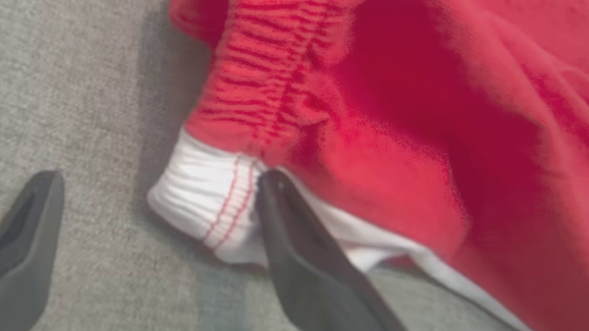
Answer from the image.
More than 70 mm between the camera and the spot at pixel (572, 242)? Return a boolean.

True

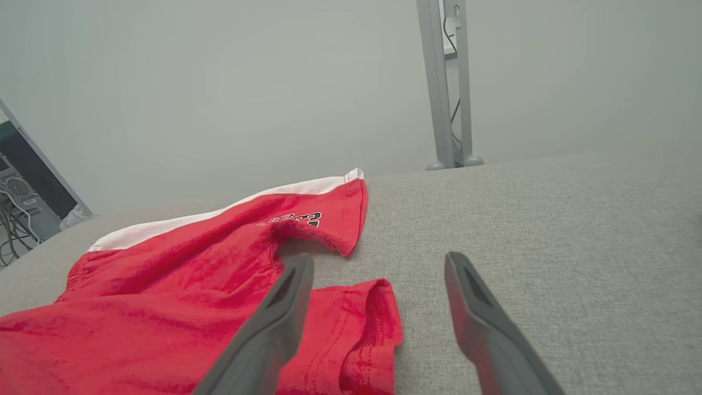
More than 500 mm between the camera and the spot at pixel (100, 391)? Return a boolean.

False

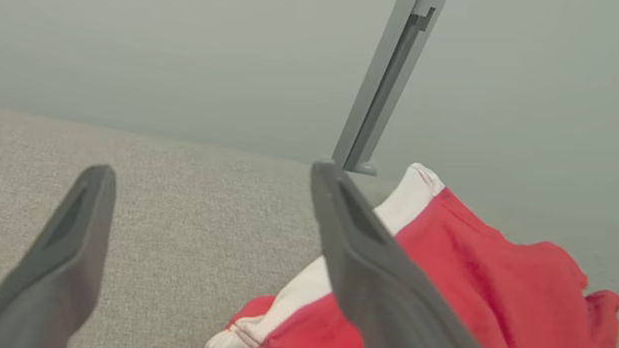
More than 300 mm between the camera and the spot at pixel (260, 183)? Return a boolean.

True

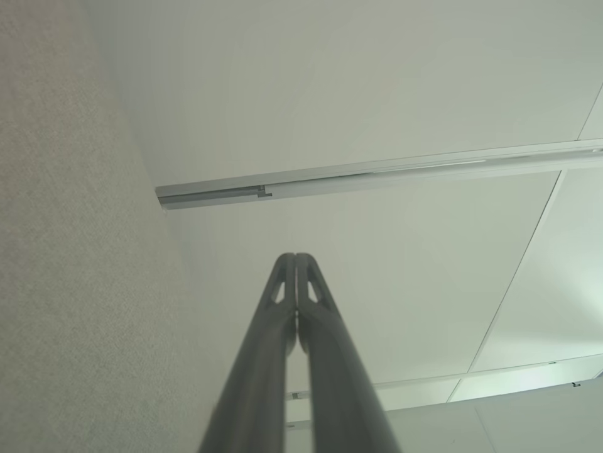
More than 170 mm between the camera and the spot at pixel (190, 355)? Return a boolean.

True

